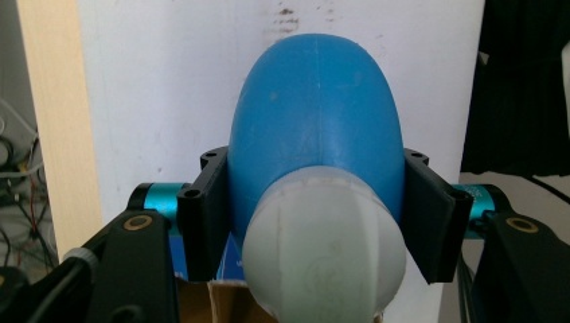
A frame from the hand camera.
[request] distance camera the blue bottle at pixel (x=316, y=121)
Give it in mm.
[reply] 85
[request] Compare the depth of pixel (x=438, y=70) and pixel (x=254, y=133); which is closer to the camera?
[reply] pixel (x=254, y=133)
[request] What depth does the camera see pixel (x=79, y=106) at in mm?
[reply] 406
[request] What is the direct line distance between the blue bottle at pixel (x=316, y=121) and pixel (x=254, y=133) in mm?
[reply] 19
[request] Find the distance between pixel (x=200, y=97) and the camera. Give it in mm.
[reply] 379
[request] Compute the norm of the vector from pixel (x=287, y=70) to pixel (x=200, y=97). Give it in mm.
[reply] 312
